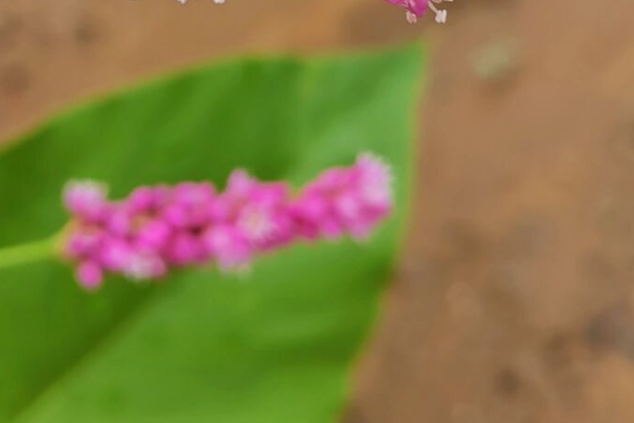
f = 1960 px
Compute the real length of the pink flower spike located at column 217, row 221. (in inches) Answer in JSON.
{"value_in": 1.2}
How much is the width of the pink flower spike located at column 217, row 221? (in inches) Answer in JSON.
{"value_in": 0.3}
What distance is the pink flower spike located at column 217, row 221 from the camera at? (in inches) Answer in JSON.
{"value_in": 7.0}
